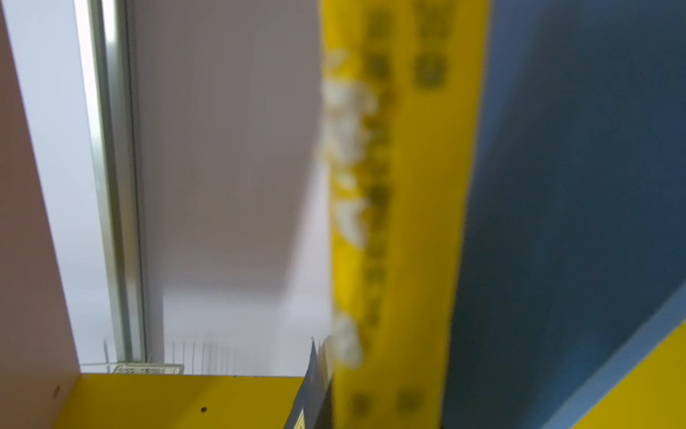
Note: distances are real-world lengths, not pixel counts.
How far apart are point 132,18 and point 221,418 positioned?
1.209ft

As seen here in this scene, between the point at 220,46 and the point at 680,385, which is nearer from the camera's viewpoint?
the point at 680,385

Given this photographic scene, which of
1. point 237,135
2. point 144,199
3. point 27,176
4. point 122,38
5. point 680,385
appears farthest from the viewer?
point 144,199

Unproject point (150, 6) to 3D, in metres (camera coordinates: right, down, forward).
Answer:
(-0.159, -0.163, 0.294)

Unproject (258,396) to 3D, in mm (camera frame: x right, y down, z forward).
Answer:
(-92, 189, 420)

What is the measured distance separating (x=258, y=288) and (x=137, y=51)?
0.30m

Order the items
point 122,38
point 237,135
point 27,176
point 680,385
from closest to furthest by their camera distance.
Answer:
point 680,385, point 27,176, point 122,38, point 237,135

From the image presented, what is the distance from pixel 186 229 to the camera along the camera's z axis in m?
0.43

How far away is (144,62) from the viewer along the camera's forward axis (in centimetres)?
31.9

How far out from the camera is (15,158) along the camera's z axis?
0.24m

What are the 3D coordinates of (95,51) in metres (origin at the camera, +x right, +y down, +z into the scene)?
(-0.195, -0.123, 0.287)

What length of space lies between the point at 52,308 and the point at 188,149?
0.17 meters

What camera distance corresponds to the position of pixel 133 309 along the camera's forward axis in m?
0.46

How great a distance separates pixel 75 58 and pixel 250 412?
1.186 feet

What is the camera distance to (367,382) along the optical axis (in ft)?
0.17

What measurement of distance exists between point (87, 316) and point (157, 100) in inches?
12.40

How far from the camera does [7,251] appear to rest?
10.11 inches

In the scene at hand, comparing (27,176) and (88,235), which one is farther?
(88,235)

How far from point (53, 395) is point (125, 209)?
164 millimetres

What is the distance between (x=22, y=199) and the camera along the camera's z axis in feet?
0.85

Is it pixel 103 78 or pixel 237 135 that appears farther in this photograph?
pixel 237 135

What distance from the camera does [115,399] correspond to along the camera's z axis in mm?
391

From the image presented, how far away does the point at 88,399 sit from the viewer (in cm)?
38.6
